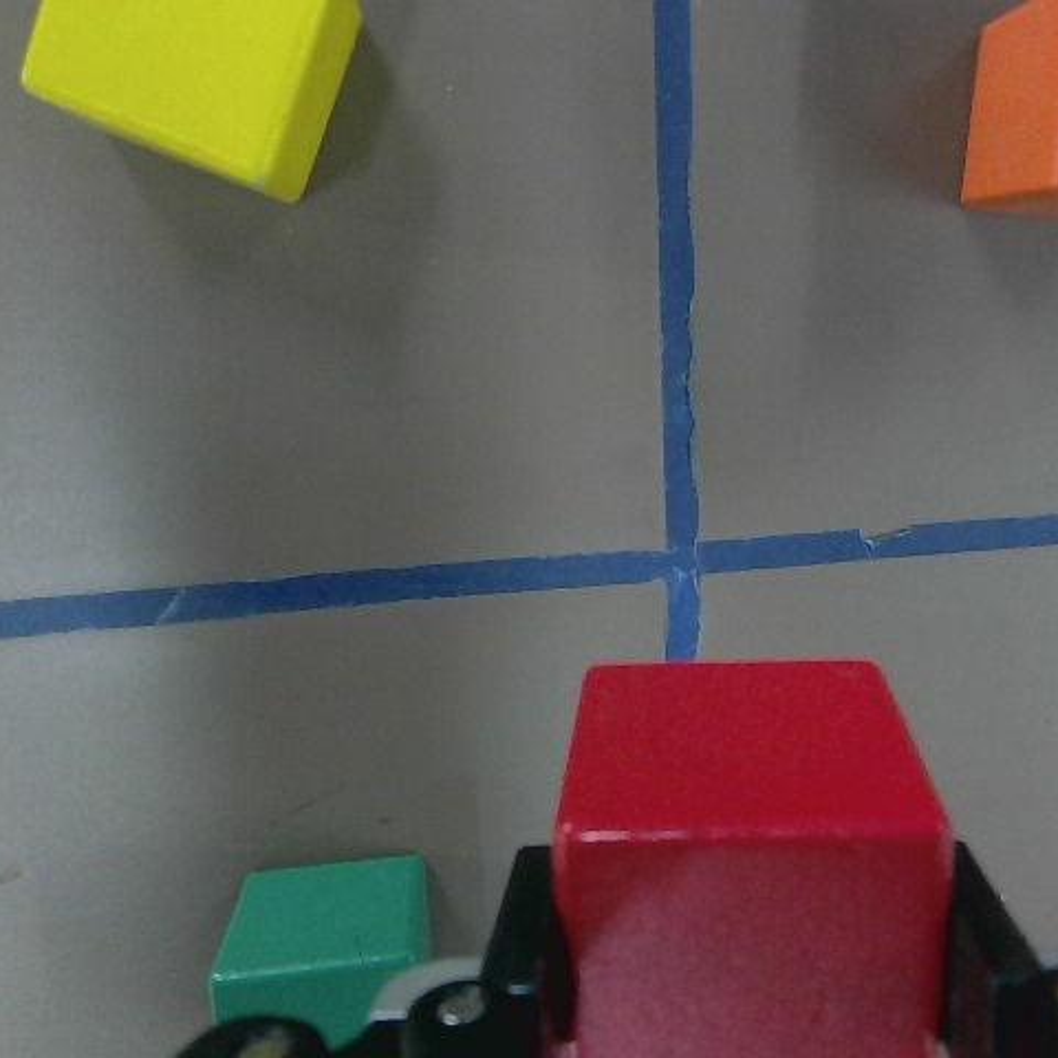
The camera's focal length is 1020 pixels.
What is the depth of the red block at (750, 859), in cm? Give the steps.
True size ≈ 5.2 cm
Edges: (554, 859), (951, 859)
Size in the image = 951 − 554 = 397 px
Distance from the camera = focal length × true size ÷ size in the image = 1020 × 5.2 ÷ 397 = 13.4 cm
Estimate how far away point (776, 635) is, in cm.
30.7
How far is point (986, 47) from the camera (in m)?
0.273
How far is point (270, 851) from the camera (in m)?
0.291
